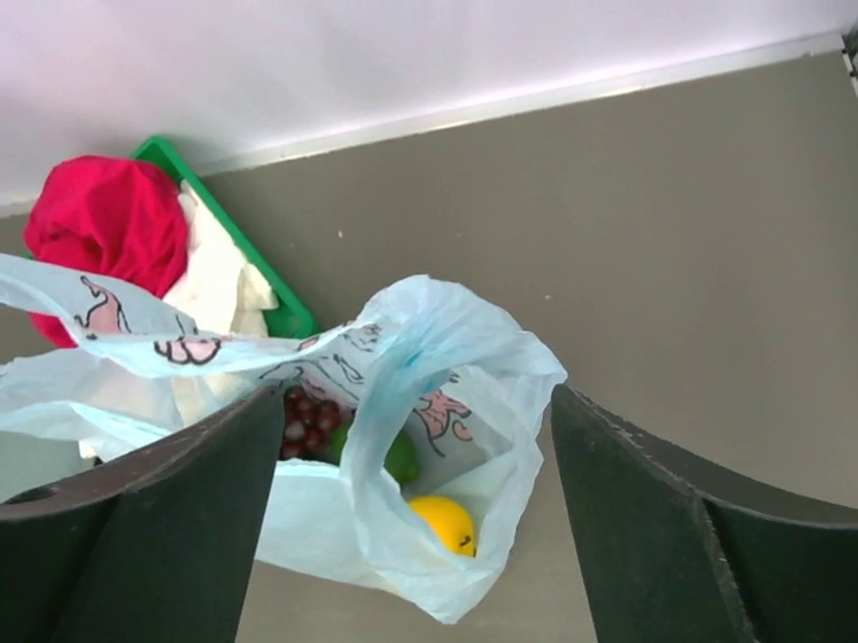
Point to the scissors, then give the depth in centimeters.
I don't see the scissors anywhere in the frame.

